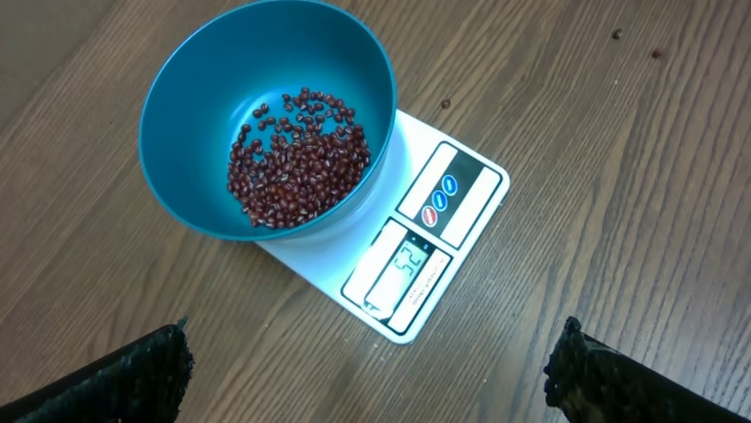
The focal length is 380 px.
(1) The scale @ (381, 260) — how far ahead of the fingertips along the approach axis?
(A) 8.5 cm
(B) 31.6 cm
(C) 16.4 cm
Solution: C
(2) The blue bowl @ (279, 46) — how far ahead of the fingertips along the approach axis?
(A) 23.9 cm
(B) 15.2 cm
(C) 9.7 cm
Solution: A
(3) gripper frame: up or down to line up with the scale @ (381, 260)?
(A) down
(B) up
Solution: A
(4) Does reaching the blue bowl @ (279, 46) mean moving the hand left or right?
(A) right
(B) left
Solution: B
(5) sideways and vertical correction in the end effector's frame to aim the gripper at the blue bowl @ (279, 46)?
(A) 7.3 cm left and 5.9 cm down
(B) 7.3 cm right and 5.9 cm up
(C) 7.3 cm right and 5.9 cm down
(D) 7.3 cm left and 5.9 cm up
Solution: D
